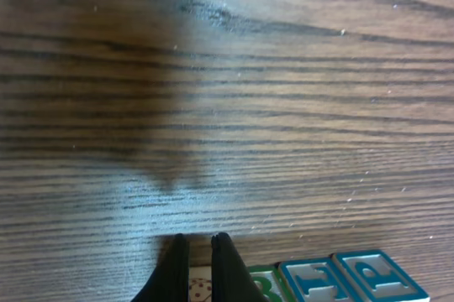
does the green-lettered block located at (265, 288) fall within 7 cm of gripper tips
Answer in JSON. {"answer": true}
